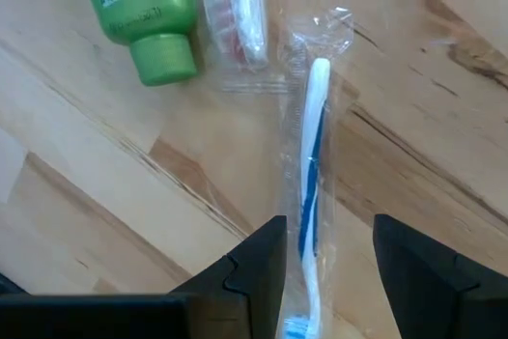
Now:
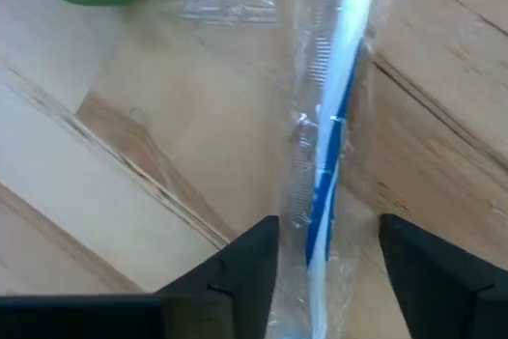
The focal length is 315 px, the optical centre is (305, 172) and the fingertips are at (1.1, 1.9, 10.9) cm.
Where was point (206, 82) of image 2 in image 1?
[239, 132]
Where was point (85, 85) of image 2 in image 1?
[155, 134]
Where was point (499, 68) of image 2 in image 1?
[451, 117]
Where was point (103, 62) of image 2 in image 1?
[169, 119]
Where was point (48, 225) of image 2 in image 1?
[128, 231]
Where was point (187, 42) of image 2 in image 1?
[227, 106]
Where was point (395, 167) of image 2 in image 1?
[378, 189]
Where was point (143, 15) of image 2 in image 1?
[198, 90]
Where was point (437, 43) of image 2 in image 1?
[403, 101]
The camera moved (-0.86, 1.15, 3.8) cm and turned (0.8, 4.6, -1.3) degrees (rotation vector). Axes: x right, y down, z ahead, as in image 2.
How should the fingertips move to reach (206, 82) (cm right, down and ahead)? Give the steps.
In image 1: (239, 132)
Lens distortion: small
Corrected for the turn = (239, 132) rotated by (-0.8, -4.6, 1.3) degrees = (213, 134)
Parallax in y = 134 - 82 = 52 px
Pixels from centre = 134 - 172 = -38 px
Depth = (focal length × move down - pixels from centre × move ahead) / parallax = (315 × 1.15 - (-38) × 3.8) / 52 = (362.25 - (-144.4)) / 52 = 506.65 / 52 = 9.7 cm
Right of the camera = (x - centre x) × depth / focal length = (206 - 305) × 9.7 / 315 = -3.0 cm
Down from the camera = (y - centre y) × depth / focal length = (82 - 172) × 9.7 / 315 = -2.8 cm
From the fingertips = (right, down, depth) - fingertips = (-3.0, -2.8, 9.7) - (1.1, 1.9, 10.9) = (-4.1, -4.7, -1.2) cm
Between the fingers? no
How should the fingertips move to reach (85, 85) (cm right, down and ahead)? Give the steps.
In image 1: (155, 134)
Lens distortion: small
Corrected for the turn = (155, 134) rotated by (-0.8, -4.6, 1.3) degrees = (124, 133)
Parallax in y = 133 - 85 = 48 px
Pixels from centre = 133 - 172 = -39 px
Depth = (focal length × move down - pixels from centre × move ahead) / parallax = (315 × 1.15 - (-39) × 3.8) / 48 = (362.25 - (-148.2)) / 48 = 510.45 / 48 = 10.6 cm
Right of the camera = (x - centre x) × depth / focal length = (85 - 305) × 10.6 / 315 = -7.4 cm
Down from the camera = (y - centre y) × depth / focal length = (85 - 172) × 10.6 / 315 = -2.9 cm
From the fingertips = (right, down, depth) - fingertips = (-7.4, -2.9, 10.6) - (1.1, 1.9, 10.9) = (-8.5, -4.8, -0.3) cm
Between the fingers? no
